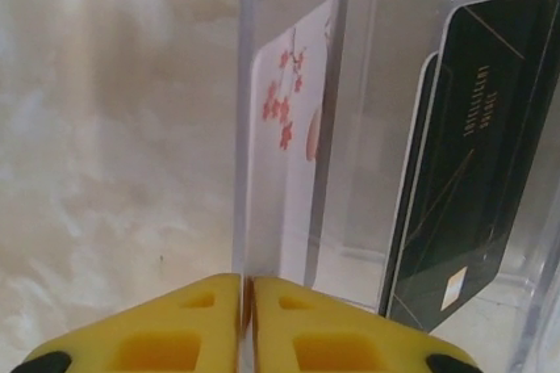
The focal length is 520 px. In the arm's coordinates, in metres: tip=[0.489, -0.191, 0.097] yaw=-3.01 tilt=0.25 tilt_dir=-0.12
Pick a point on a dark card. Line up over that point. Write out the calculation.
Dark card: at (505, 47)
Spot straight below the gripper: (308, 127)
Offset right in the image ≈ 0.042 m
Offset up in the image ≈ 0.042 m
Image right, in the arm's axes = (cos(yaw), sin(yaw)) = (cos(-3.01), sin(-3.01)) = (-0.991, -0.131)
Image up, in the arm's axes = (-sin(yaw), cos(yaw)) = (0.131, -0.991)
Move = offset right × image right + offset up × image up = 0.042 × (-0.991, -0.131) + 0.042 × (0.131, -0.991) = (-0.036, -0.047) m
Target = tip + move = (0.489, -0.191) + (-0.036, -0.047) = (0.453, -0.238) m
Distance to move = √((-0.036)² + (-0.047)²) = 0.059 m
Lined up before moving (within 0.02 m)? 0.059 ≥ 0.02, so no
